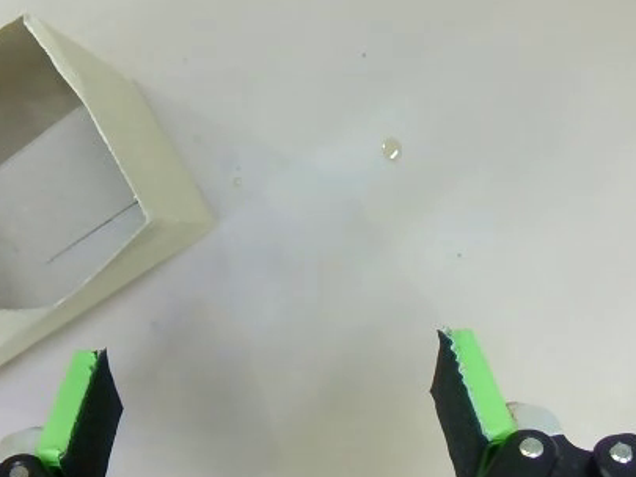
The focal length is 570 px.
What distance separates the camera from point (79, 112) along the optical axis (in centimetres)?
24.6

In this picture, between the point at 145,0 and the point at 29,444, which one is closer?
the point at 29,444

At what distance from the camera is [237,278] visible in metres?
0.241

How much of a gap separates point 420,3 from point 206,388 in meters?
0.196

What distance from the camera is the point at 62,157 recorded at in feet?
0.807

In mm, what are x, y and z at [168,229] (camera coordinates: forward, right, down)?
(188, -50, -3)

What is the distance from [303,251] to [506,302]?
90mm

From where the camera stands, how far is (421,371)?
9.33 inches

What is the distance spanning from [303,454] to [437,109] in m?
0.161

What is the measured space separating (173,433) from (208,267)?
3.09 inches

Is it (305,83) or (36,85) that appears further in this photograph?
(305,83)

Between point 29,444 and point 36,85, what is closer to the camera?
point 29,444

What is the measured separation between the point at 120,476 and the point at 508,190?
0.219 metres

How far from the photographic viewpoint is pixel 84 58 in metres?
0.179

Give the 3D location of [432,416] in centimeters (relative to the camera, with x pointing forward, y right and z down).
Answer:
(23.7, 5.0, 7.7)

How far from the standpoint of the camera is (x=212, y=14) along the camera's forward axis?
0.798 feet

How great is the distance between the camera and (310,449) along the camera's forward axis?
239mm

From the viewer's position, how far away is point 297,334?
0.240 metres

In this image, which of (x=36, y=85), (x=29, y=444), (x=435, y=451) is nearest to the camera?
(x=29, y=444)

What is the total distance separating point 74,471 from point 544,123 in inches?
8.77

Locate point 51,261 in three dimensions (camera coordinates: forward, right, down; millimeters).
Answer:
(246, -124, 12)

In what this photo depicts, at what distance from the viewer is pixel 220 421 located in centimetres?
24.1

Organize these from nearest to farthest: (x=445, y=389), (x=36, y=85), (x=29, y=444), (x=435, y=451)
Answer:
(x=29, y=444)
(x=445, y=389)
(x=36, y=85)
(x=435, y=451)
